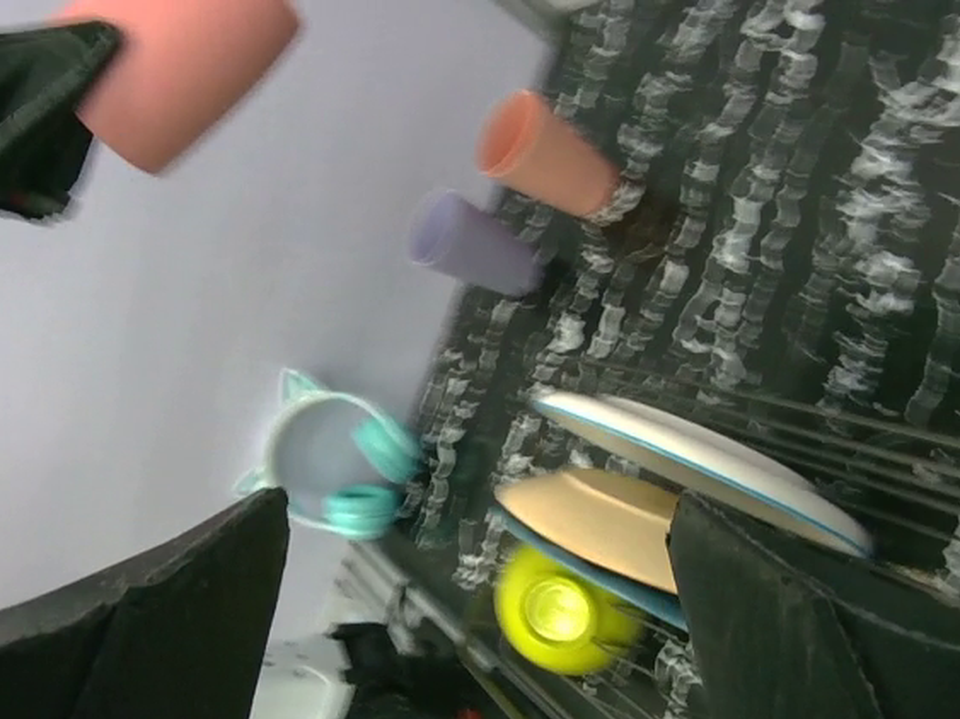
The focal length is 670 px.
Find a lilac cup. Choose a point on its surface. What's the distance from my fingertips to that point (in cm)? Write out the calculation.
Where the fingertips would meet: at (472, 503), depth ≈ 14.9 cm
Lilac cup: at (471, 244), depth ≈ 69.6 cm
Forward = object depth - fingertip depth = 69.6 - 14.9 = 54.7 cm
Right of the fingertips ≈ -0.8 cm
Down from the fingertips ≈ -19.8 cm
Total distance = sqrt(forward^2 + right^2 + down^2) = sqrt(54.7^2 + (-0.8)^2 + (-19.8)^2) = 58.2 cm
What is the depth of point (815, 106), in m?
0.521
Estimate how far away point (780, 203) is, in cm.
52.4
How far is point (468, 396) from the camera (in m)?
0.797
